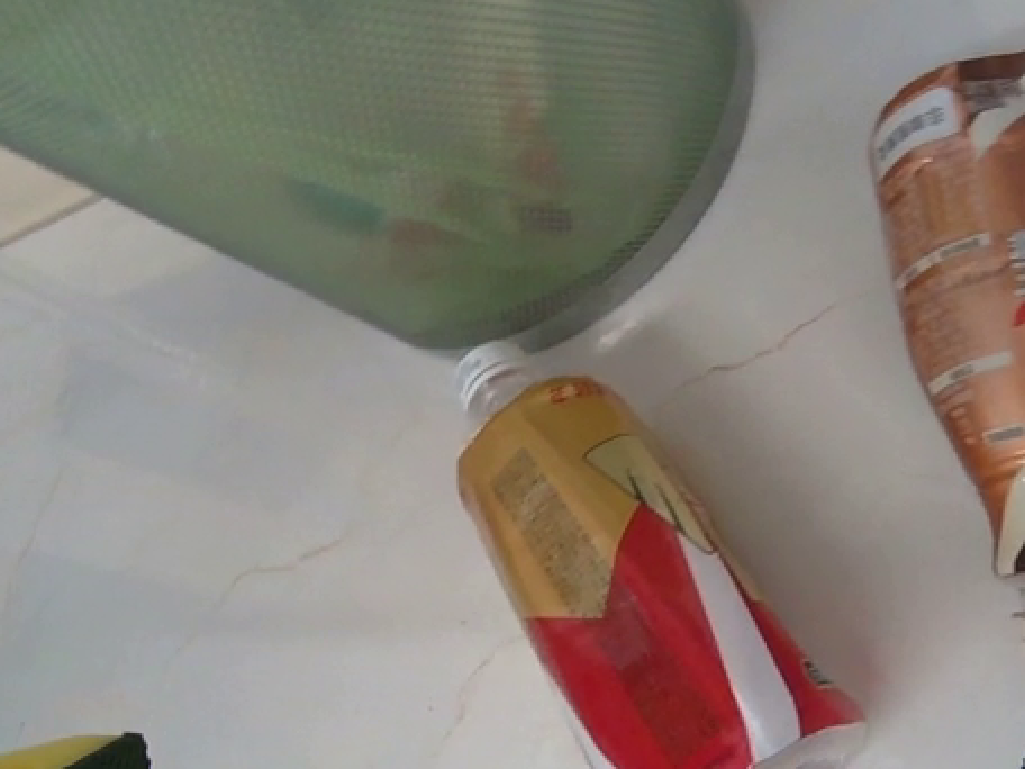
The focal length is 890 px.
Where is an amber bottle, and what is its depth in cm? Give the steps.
Pixel: (632, 626)
Opposite edges: (540, 657), (712, 527)
Span in the image = sqrt((712 - 540)**2 + (657 - 527)**2) = 216 px
Real span ~ 6.0 cm
Depth = focal length * real span / span in the image = 890 * 6.0 / 216 = 24.7 cm
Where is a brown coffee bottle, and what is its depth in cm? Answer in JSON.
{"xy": [1014, 288], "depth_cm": 21.3}
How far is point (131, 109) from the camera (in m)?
0.209
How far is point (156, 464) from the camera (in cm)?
49.5
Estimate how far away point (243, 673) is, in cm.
40.3
